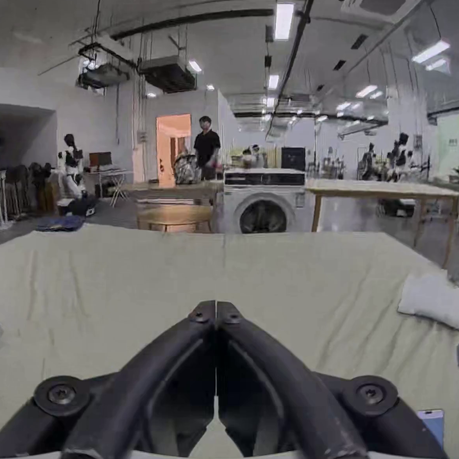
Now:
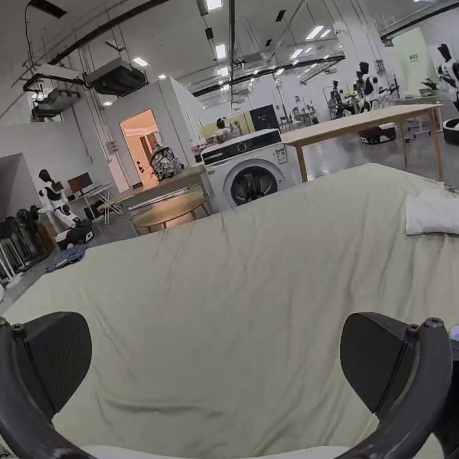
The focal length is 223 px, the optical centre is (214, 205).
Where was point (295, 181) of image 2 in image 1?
[305, 228]
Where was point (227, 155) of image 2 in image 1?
[249, 182]
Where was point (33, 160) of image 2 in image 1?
[64, 122]
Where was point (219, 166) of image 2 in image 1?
[237, 190]
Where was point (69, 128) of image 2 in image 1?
[108, 104]
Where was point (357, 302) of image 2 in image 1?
[332, 363]
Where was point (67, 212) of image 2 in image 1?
[78, 182]
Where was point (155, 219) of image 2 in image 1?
[159, 219]
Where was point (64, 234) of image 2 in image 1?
[67, 201]
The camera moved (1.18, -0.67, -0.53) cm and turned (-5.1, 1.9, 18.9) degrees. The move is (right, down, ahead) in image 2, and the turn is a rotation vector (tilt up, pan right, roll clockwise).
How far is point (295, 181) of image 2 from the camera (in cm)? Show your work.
Match in image 1: (305, 228)
Lens distortion: small
With the camera's turn undone = (305, 228) rotated by (5.1, -1.9, -18.9) degrees = (296, 179)
Shift in y = 179 - 181 = -2 px, too small to triangulate
Depth by eye ≈ 163.0 cm
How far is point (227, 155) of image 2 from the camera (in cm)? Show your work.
Match in image 1: (249, 182)
Lens distortion: small
With the camera's turn undone = (249, 182) rotated by (5.1, -1.9, -18.9) degrees = (229, 153)
Shift in x = 229 - 227 = 2 px, too small to triangulate
Depth by eye ≈ 155.3 cm
